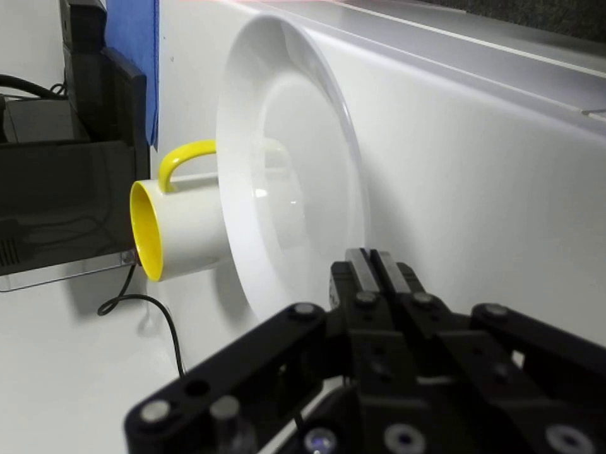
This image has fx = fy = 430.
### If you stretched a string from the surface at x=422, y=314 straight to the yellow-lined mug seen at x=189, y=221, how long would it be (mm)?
228

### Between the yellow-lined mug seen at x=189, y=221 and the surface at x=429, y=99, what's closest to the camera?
surface at x=429, y=99

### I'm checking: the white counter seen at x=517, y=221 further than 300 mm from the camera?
No.

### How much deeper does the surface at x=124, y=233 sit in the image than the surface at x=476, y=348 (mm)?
582

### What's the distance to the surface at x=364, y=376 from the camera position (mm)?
88

